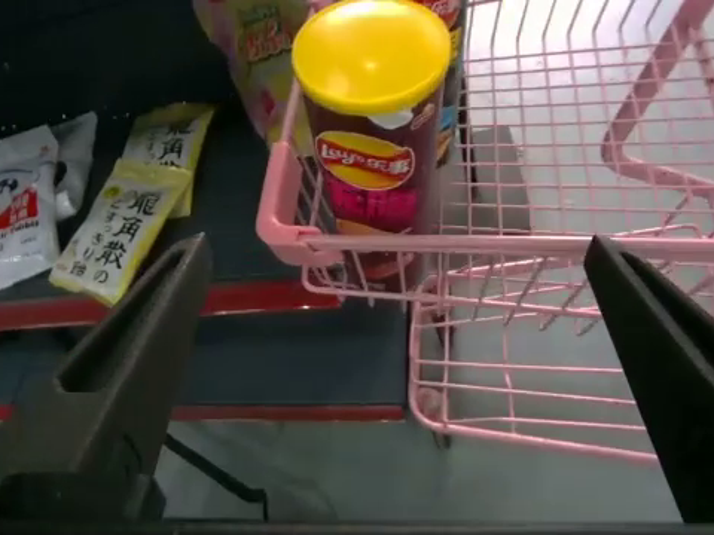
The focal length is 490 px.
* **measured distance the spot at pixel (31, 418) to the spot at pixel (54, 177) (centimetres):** 71.1
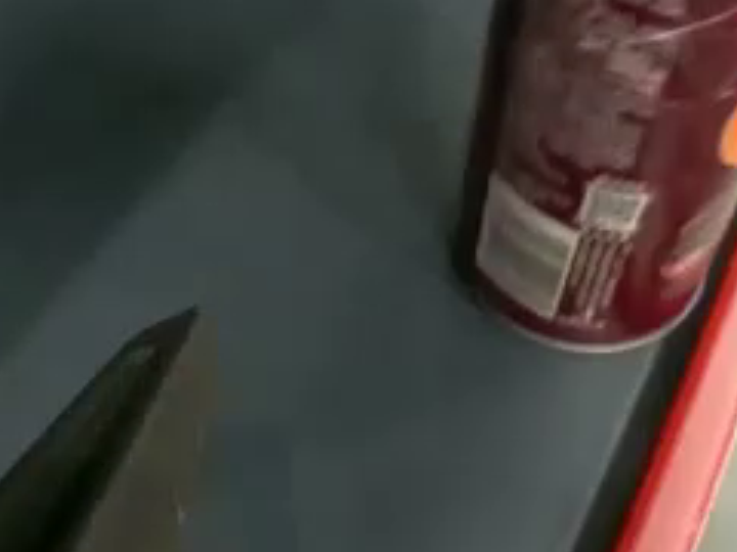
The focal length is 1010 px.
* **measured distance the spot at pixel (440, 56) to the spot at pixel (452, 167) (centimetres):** 4.1
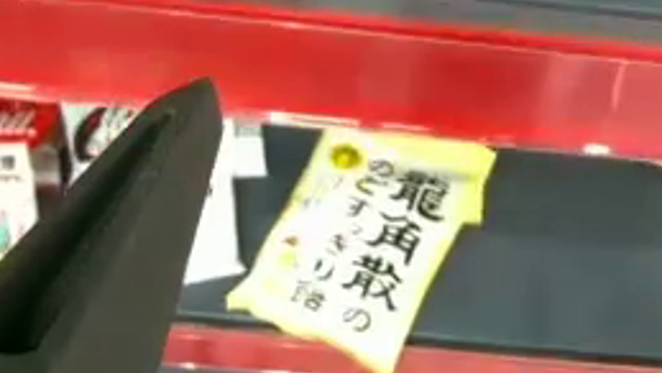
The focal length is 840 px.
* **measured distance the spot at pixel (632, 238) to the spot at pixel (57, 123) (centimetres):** 44.6
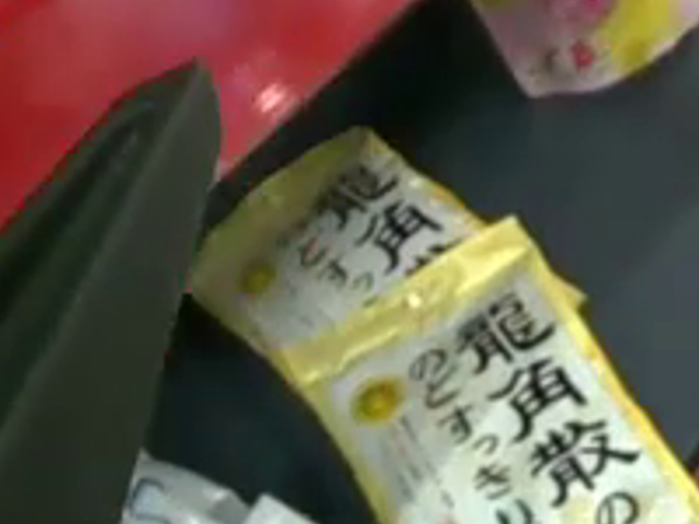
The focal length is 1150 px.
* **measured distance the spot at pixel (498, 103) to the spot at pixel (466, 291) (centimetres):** 13.8
